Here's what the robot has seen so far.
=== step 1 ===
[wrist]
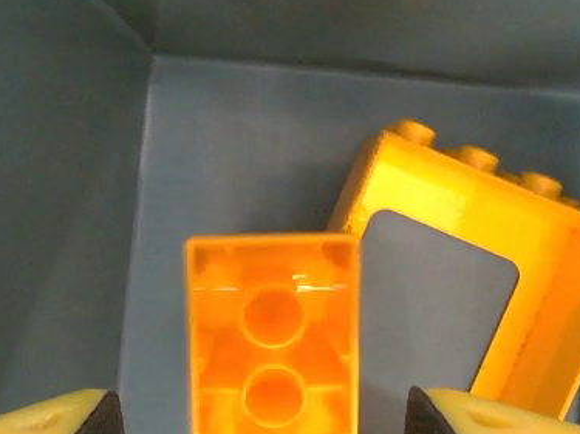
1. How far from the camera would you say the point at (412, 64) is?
6.1 inches
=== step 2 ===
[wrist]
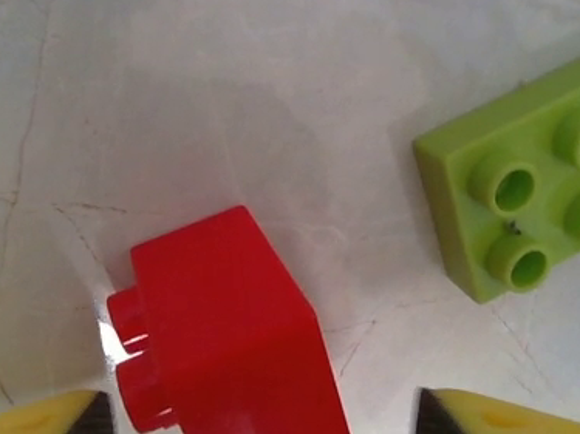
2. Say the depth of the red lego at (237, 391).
2.8 inches
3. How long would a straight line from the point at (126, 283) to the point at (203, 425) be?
1.2 inches
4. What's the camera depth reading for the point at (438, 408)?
3.3 inches
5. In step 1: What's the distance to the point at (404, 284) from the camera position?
6.7 inches
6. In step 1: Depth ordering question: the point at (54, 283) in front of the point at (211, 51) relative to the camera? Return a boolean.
true
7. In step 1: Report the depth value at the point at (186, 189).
6.7 inches
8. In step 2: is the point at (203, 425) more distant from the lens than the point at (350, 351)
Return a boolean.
false
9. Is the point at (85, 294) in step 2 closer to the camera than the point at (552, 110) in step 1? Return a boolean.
true
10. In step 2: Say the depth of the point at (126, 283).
3.7 inches
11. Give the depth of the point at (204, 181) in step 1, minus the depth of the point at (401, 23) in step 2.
3.1 inches
